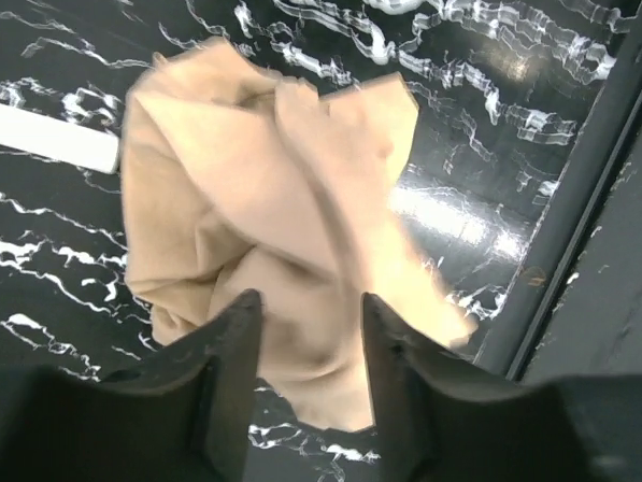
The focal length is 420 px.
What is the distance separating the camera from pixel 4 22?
0.325m

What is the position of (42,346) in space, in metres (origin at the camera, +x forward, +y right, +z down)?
(0.344, -0.233, 0.088)

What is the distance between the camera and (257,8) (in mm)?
328

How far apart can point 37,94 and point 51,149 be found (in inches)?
2.15

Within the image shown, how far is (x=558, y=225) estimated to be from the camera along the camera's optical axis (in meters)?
0.347

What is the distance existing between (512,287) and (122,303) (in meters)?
0.325

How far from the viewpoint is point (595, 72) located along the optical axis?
33.8 cm

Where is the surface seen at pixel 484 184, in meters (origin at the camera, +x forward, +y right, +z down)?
(0.342, 0.133, -0.046)

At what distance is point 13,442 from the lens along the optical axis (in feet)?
0.100

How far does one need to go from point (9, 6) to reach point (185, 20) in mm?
136

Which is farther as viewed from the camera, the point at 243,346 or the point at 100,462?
the point at 243,346

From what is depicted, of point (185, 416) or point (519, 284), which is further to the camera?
point (519, 284)

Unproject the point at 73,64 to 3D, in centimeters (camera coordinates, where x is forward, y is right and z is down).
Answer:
(32.8, -19.5, -14.0)

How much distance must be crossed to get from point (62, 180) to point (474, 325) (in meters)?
0.358

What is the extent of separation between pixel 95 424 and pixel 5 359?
396 mm

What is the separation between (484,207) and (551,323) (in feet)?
0.376

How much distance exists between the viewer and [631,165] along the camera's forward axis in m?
0.342

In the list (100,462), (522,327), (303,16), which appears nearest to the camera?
(100,462)

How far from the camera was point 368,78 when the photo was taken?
33.4cm

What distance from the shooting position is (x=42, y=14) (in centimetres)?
32.5

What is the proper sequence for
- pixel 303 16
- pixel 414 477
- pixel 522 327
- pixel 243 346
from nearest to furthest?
pixel 414 477 < pixel 243 346 < pixel 303 16 < pixel 522 327

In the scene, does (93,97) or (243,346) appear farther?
(93,97)

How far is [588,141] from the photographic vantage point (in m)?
0.342
